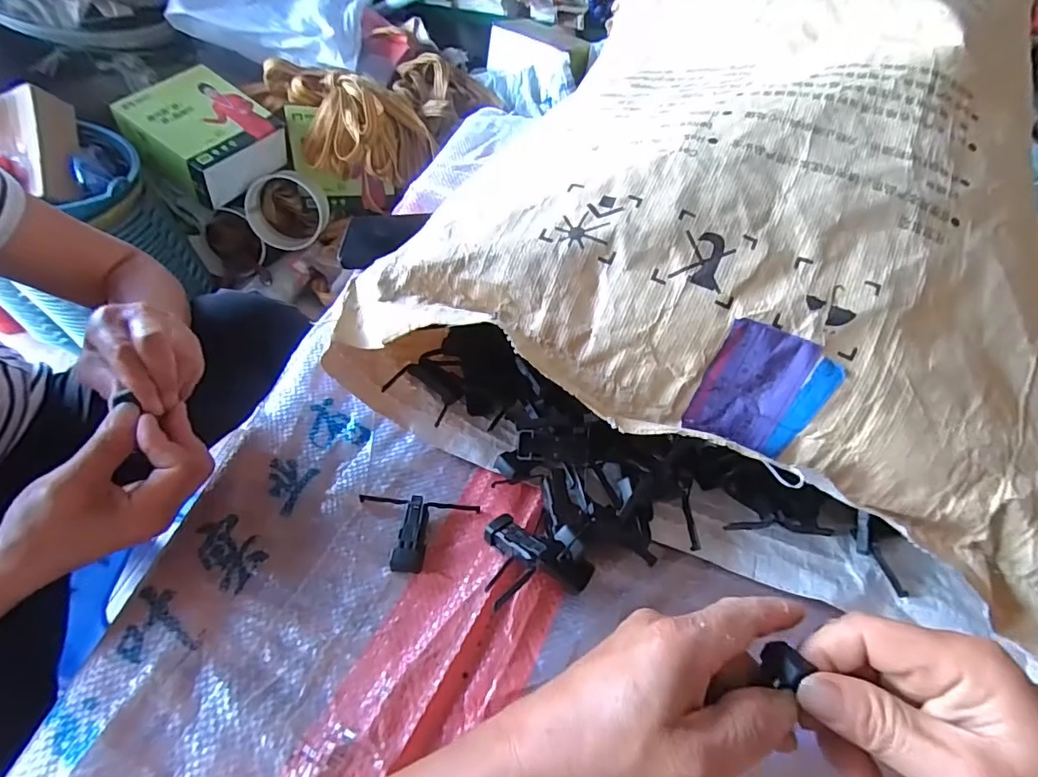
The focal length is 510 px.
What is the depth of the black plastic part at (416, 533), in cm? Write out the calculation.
Opposite edges: (362, 502), (478, 505)
True size ≈ 7.8 cm
Size in the image = √((478 - 362)² + (505 - 502)²) = 116 px
Depth = focal length · true size / size in the image = 510 · 7.8 / 116 = 34.3 cm
